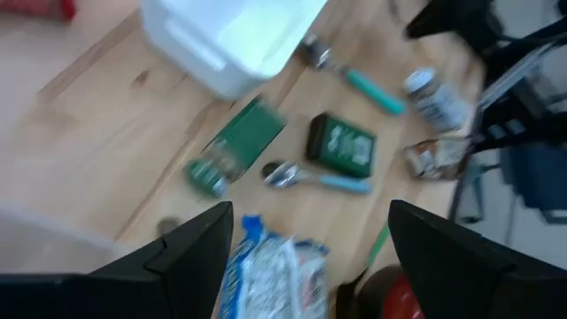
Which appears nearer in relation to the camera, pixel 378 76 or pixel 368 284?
pixel 368 284

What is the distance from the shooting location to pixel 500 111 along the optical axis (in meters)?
0.655

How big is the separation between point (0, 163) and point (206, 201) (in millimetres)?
158

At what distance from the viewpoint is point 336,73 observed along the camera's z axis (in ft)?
1.295

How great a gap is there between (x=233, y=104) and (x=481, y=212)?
2.026m

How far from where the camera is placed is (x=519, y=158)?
1357mm

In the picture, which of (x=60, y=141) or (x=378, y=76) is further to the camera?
(x=378, y=76)

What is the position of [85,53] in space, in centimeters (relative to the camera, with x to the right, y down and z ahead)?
(-18.0, -9.8, 25.5)

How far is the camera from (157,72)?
0.282m

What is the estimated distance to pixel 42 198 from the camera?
223 mm

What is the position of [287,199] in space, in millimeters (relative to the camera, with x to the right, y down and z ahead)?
(2, 42, 324)

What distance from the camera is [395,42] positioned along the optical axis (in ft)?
1.545

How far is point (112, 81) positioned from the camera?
0.859 feet

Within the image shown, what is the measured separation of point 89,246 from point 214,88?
0.180m

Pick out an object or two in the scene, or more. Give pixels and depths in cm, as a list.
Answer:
- snack bag (275, 275): 24.5 cm
- green spice jar (232, 150): 25.9 cm
- green tin (343, 143): 33.8 cm

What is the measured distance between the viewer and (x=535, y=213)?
2.226 m

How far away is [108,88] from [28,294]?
272mm

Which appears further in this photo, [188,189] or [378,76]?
[378,76]
